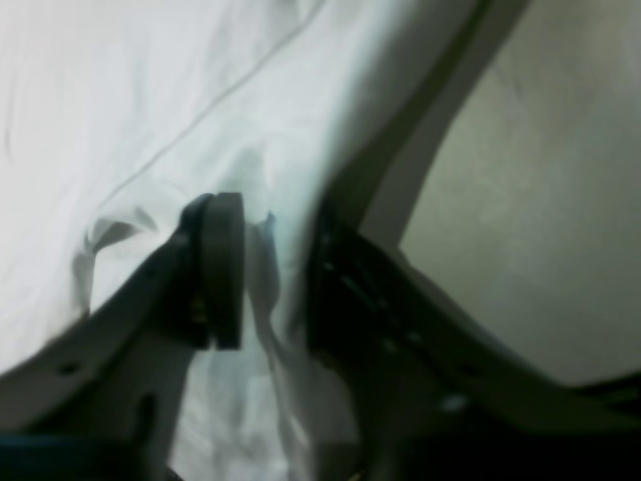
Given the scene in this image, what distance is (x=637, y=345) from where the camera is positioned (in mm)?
81

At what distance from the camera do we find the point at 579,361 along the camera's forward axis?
0.281 ft

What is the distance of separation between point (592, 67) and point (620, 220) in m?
0.035

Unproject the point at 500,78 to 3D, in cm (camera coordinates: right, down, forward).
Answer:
(4.5, -4.1, 9.6)

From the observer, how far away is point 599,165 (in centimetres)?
8.5

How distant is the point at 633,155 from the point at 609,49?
0.024m

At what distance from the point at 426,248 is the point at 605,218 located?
37mm

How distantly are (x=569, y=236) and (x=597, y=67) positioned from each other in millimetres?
38

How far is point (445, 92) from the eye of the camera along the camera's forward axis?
95 mm

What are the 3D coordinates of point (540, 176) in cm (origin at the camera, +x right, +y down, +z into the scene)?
(5.2, -1.5, 9.1)

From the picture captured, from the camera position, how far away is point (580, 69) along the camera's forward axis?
87 millimetres

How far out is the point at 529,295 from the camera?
3.58 inches

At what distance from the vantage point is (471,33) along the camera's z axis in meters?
0.097

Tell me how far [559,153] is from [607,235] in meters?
0.021

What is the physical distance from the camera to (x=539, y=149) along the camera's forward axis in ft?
0.300

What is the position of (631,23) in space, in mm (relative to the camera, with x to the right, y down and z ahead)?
(65, -46, 81)

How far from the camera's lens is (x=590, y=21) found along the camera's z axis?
86mm
